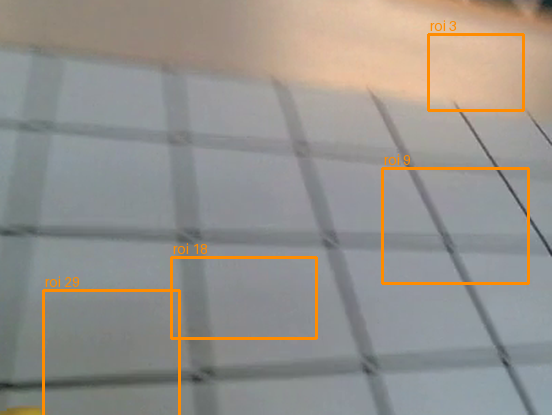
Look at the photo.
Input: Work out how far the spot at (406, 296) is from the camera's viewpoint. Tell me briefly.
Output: The spot at (406, 296) sits 36.1 cm from the camera.
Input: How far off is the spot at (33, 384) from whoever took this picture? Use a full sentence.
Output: The estimated depth of the spot at (33, 384) from the camera is 26.4 cm.
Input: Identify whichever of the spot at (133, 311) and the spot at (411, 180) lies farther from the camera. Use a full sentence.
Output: Of the spot at (133, 311) and the spot at (411, 180), the one farther from the camera is the spot at (411, 180).
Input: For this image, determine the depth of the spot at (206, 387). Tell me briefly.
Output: The depth of the spot at (206, 387) is 28.3 cm.
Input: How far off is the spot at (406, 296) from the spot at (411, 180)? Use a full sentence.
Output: The spot at (411, 180) and the spot at (406, 296) are 12.9 cm apart.
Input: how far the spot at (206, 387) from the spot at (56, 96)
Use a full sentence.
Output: As the crow flies, the spot at (206, 387) to the spot at (56, 96) is 26.0 cm.
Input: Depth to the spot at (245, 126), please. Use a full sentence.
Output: Along the camera's viewing axis, the spot at (245, 126) is 45.3 cm out.
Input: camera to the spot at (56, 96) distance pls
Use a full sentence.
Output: The spot at (56, 96) appears at a camera distance of 42.1 cm.
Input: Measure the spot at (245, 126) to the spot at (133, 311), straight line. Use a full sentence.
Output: The distance of the spot at (245, 126) from the spot at (133, 311) is about 20.1 cm.
